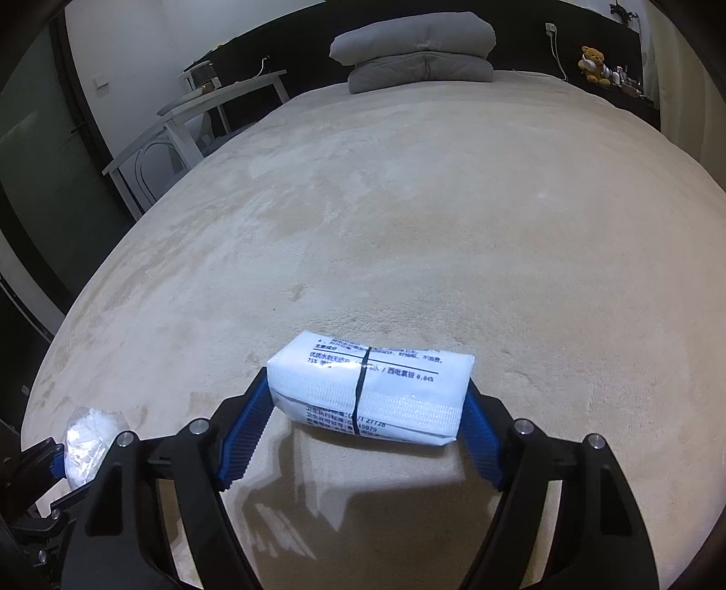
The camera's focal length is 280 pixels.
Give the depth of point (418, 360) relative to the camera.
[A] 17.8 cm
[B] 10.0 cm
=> [B] 10.0 cm
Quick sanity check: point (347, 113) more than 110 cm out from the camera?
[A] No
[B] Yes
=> [A] No
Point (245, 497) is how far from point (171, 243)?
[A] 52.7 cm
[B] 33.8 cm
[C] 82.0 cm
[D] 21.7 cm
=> [B] 33.8 cm
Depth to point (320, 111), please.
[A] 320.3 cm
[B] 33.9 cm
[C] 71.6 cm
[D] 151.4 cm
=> [C] 71.6 cm
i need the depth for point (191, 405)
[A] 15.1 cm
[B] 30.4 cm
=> [A] 15.1 cm
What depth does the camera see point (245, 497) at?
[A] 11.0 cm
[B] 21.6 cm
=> [A] 11.0 cm
